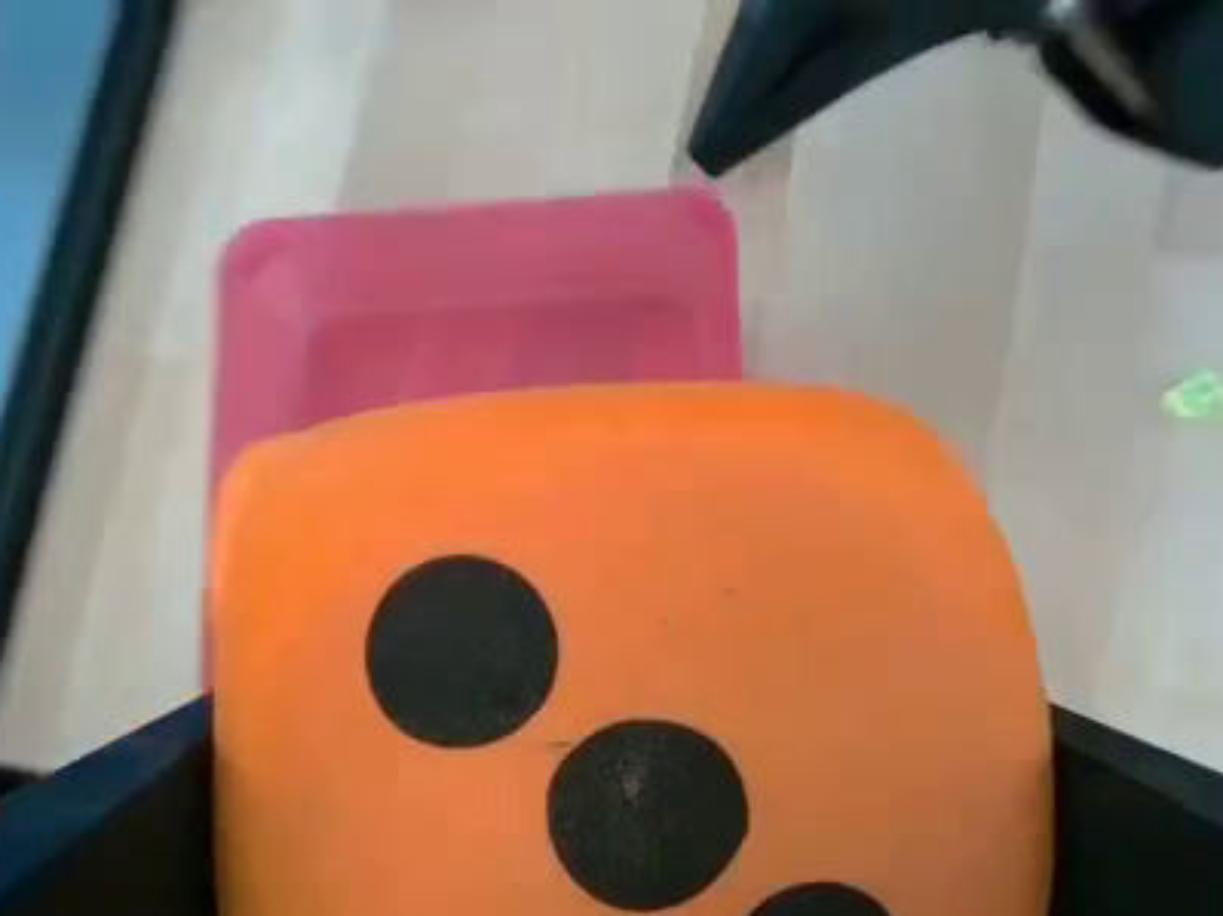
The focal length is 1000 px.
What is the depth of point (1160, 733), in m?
0.37
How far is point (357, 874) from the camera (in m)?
0.08
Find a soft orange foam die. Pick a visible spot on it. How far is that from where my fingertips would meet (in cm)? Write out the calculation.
Where the fingertips would meet: at (597, 734), depth ~ 11.0 cm
Soft orange foam die: at (626, 825), depth ~ 8.6 cm
Ahead = object depth - fingertip depth = 8.6 - 11.0 = -2.4 cm
Right of the fingertips ~ 0.0 cm
Down from the fingertips ~ 0.4 cm
Total distance = sqrt(ahead**2 + right**2 + down**2) = sqrt((-2.4)**2 + 0.0**2 + 0.4**2) = 2.4 cm
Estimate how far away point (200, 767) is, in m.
0.09
